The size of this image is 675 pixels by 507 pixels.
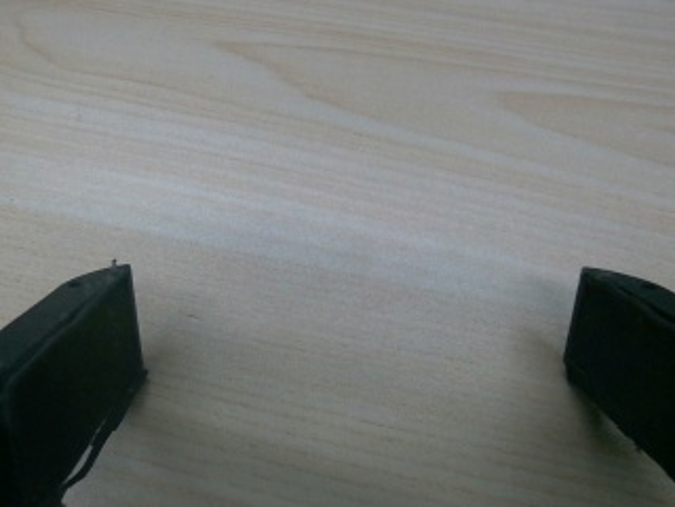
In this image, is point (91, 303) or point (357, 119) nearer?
point (91, 303)

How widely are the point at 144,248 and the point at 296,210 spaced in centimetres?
3.8

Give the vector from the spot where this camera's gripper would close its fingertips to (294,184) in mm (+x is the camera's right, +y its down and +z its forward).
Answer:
(-14, -24, 7)

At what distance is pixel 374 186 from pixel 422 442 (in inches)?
2.44

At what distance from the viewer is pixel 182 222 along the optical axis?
11.2cm

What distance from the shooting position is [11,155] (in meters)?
0.120

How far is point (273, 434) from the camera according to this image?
9.1 centimetres

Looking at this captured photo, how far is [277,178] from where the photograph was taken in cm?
12.0

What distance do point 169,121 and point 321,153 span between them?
45 mm

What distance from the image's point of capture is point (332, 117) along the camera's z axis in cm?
13.0

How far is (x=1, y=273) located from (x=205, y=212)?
1.97 inches

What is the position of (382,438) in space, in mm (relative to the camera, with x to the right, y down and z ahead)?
(9, 37, 92)

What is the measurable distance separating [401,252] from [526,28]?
0.095 m

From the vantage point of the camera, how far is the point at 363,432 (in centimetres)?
9.3

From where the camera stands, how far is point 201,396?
3.69 inches

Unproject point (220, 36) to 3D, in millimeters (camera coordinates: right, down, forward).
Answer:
(-37, -69, 144)

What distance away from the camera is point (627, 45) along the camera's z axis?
15.0 cm

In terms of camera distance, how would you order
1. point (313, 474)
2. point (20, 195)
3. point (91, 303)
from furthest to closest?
point (20, 195)
point (313, 474)
point (91, 303)

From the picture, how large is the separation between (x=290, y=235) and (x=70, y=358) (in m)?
0.061

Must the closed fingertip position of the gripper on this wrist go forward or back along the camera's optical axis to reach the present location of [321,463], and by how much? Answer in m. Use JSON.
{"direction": "back", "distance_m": 0.023}

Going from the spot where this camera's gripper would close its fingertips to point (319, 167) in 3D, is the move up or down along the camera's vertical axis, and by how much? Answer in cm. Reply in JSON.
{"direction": "up", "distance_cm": 2.9}

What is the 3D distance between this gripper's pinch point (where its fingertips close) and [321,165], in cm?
3.2

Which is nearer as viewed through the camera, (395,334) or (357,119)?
(395,334)

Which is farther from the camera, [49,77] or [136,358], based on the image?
[49,77]

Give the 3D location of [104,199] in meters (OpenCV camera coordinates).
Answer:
(-0.060, -0.014, 0.115)

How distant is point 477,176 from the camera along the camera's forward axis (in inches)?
4.85

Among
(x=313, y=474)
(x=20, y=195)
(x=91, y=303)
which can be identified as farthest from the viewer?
(x=20, y=195)
